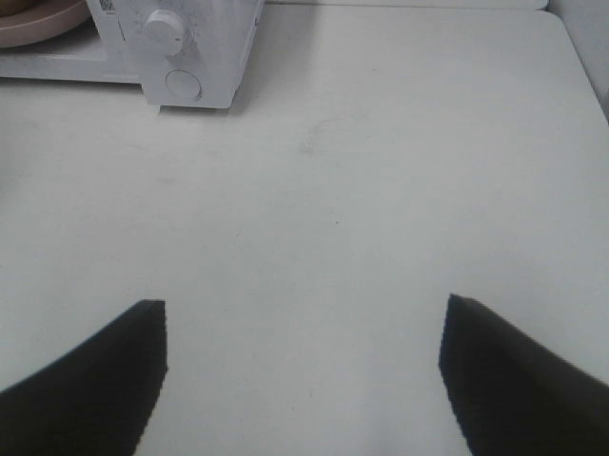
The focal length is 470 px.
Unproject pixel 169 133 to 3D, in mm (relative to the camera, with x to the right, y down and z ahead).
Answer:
(-146, -82, 516)

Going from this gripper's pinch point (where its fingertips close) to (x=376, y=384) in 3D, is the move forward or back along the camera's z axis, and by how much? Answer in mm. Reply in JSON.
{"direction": "forward", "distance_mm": 227}

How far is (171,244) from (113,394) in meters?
0.348

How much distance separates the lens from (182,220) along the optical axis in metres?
0.443

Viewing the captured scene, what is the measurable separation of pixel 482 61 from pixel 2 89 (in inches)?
22.74

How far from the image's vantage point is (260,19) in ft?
2.138

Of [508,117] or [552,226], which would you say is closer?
[552,226]

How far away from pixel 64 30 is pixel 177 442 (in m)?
0.444

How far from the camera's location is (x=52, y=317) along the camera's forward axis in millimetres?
385

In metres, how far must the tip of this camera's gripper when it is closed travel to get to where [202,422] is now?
0.254

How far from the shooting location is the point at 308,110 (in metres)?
0.536

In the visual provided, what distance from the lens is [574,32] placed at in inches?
23.98

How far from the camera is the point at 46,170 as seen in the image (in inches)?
19.10

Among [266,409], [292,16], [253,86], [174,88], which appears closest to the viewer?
[266,409]

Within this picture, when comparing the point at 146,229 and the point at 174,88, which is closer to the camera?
the point at 146,229

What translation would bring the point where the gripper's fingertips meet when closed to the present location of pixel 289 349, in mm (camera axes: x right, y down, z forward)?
(-11, 76, 245)

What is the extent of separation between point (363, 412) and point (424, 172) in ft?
0.793

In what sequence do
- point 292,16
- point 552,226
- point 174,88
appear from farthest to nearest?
point 292,16 > point 174,88 > point 552,226

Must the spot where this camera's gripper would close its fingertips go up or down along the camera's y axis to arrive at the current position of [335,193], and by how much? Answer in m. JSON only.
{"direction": "up", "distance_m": 0.047}

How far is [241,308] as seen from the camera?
38.7 cm

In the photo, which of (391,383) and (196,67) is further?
(196,67)

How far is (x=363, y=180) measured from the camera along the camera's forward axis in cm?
47.0

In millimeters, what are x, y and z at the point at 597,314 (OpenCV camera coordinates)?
(232, 84, 380)

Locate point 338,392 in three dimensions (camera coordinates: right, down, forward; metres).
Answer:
(0.024, 0.133, 0.345)

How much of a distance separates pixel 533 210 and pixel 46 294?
0.436 metres

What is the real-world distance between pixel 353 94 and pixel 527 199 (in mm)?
221

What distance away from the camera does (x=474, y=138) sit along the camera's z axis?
1.659 ft
